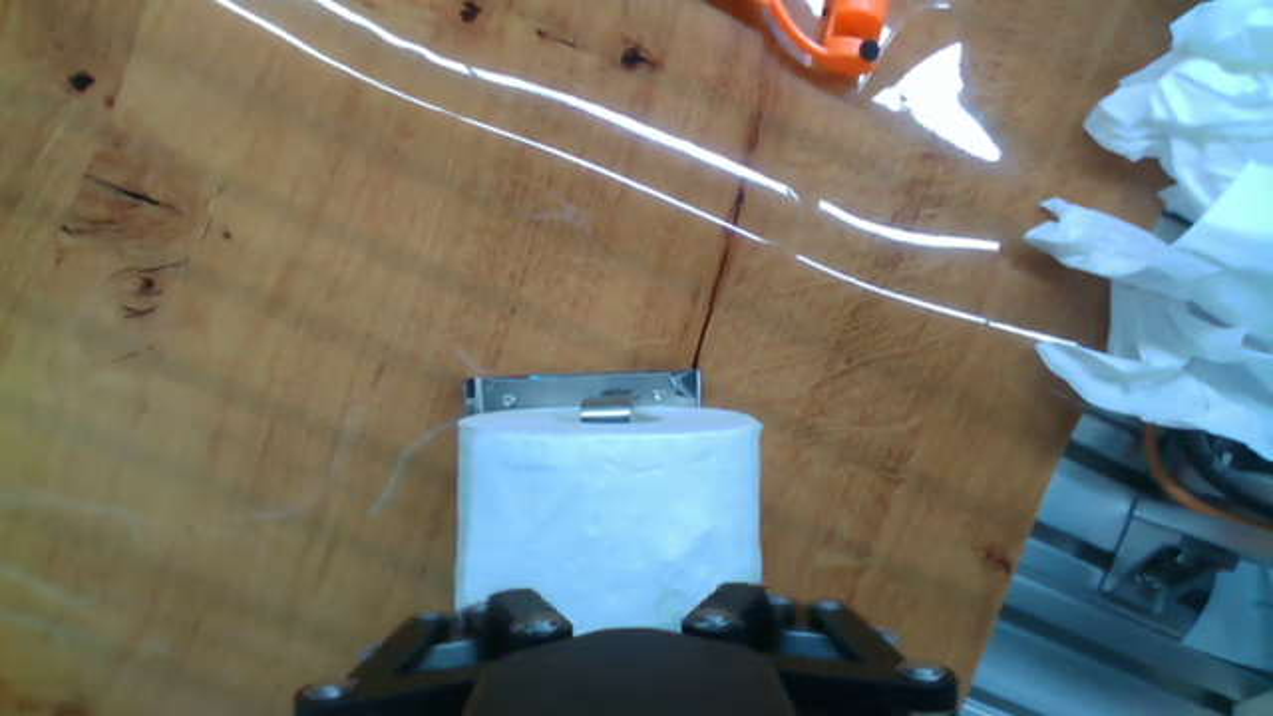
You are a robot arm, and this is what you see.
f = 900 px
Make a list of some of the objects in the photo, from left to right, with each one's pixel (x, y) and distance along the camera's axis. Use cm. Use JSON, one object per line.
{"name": "metal bracket", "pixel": [605, 398], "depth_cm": 33.7}
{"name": "metal bracket", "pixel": [1152, 565], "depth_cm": 39.9}
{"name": "crumpled white tissue paper", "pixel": [1190, 341], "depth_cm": 37.9}
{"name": "crumpled white tissue paper", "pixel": [1204, 110], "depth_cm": 36.8}

